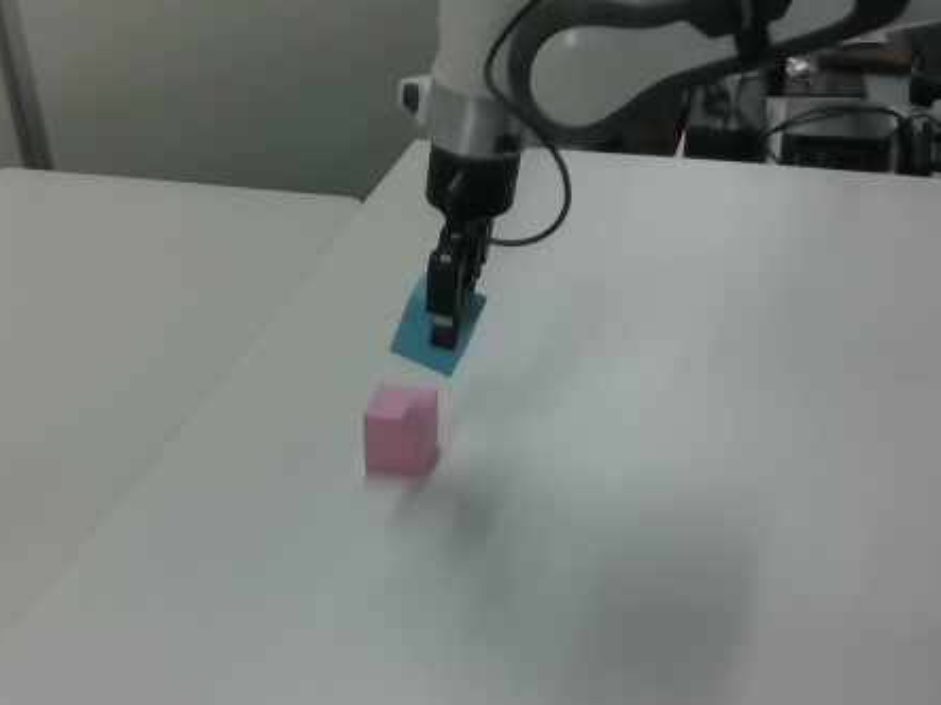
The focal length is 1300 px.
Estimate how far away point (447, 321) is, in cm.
112.1
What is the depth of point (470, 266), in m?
1.099
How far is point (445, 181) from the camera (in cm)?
105.6
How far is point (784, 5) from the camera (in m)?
0.832
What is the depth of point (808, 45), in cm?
84.4
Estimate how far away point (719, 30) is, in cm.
84.8
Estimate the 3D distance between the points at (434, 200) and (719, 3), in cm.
29.5
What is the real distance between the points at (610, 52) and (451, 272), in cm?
24.4
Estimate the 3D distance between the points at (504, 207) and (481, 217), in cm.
2.3
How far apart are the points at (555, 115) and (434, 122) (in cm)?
15.8
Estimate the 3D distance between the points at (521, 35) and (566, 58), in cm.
4.4
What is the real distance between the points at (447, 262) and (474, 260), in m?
0.047
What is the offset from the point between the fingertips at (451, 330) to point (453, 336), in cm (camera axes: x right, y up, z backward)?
-0.1, -1.0, 3.5
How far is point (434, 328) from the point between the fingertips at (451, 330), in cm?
3.7
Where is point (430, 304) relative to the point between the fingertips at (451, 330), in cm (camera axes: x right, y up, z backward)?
-2.5, 1.2, 7.4
